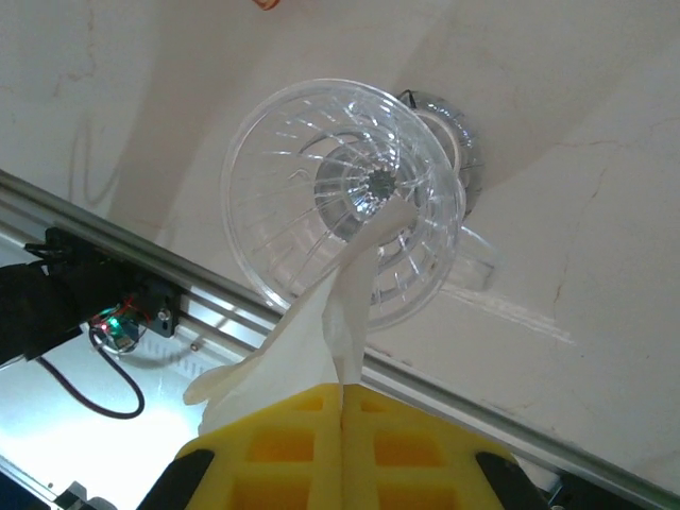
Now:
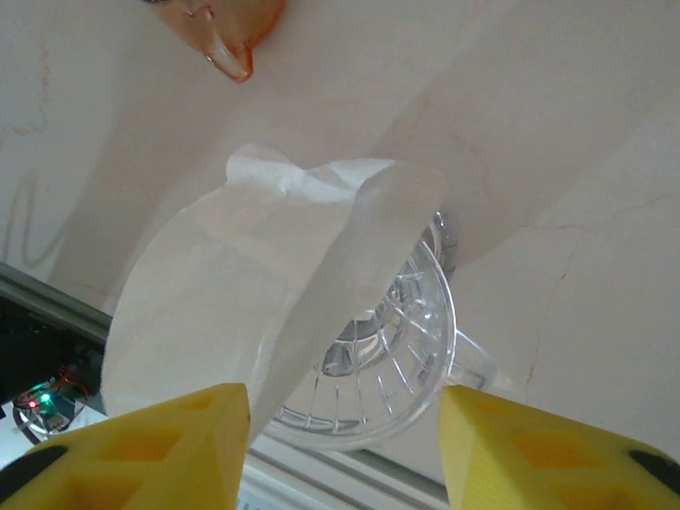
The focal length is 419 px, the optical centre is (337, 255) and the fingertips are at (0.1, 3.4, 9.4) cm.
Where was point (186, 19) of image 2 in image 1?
out of view
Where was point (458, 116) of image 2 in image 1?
[487, 31]
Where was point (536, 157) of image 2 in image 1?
[568, 71]
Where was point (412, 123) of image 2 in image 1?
[441, 42]
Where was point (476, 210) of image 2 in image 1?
[505, 129]
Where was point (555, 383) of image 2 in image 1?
[582, 302]
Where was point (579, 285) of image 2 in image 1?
[611, 203]
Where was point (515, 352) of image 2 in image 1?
[543, 272]
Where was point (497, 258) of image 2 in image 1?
[526, 178]
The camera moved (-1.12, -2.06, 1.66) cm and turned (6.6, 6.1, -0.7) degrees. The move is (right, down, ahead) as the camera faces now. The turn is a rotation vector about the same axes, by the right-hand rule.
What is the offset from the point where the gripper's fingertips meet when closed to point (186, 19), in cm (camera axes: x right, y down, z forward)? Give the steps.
Same point in image 1: out of view, so can't triangulate
Depth ≈ 25.0 cm
Right of the camera ≈ -9.2 cm
Down from the camera ≈ -14.2 cm
From the fingertips = (right, down, depth) − fingertips = (-9.2, -14.2, 25.0) − (0.1, 3.4, 9.4) = (-9.3, -17.6, 15.6) cm
Would closing now pinch that exact spot? no
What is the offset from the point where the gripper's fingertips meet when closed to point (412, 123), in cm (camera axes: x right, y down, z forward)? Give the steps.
Same point in image 1: (441, 42)
Lens distortion: small
Corrected for the turn = (441, 42) rotated by (-6.6, -6.1, 0.7) degrees = (393, 104)
Shift in x = 393 − 412 = -19 px
Pixels from centre = 393 − 337 = 56 px
Depth = (focal length × move right − pixels from centre × move ahead) ÷ shift = (419 × (-1.12) − 56 × 1.66) ÷ (-19) = (-469.28 − 92.96) ÷ (-19) = -562.24 ÷ (-19) = 29.6 cm
Right of the camera = (x − centre x) × depth ÷ focal length = (412 − 337) × 29.6 ÷ 419 = 5.3 cm
Down from the camera = (y − centre y) × depth ÷ focal length = (123 − 255) × 29.6 ÷ 419 = -9.3 cm
From the fingertips = (right, down, depth) − fingertips = (5.3, -9.3, 29.6) − (0.1, 3.4, 9.4) = (5.2, -12.7, 20.2) cm
Would closing now pinch that exact spot? no
